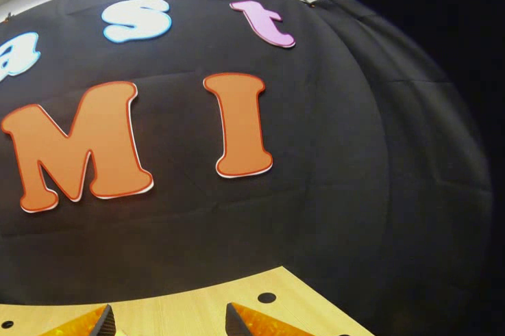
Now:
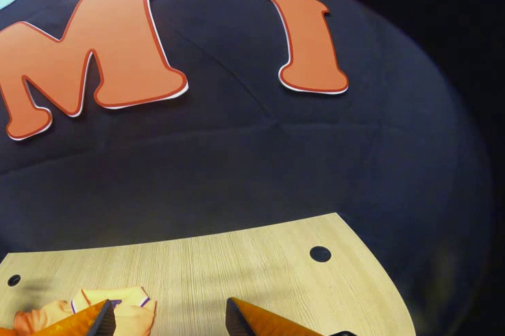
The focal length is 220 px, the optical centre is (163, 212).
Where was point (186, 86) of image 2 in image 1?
[151, 183]
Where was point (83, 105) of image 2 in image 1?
[82, 194]
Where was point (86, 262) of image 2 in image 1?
[73, 315]
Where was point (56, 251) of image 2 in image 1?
[45, 307]
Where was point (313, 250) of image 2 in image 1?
[260, 296]
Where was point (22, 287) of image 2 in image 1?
[15, 331]
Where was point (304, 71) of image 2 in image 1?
[235, 160]
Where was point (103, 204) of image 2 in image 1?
[90, 268]
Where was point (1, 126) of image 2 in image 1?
[16, 198]
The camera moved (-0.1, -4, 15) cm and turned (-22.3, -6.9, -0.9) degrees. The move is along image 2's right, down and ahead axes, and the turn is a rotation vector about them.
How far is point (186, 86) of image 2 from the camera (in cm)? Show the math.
Match in image 1: (151, 183)
Lens distortion: too large to triangulate
Depth ≈ 28.4 cm
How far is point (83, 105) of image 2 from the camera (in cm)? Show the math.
Match in image 1: (82, 194)
Lens distortion: too large to triangulate
Depth ≈ 31.7 cm
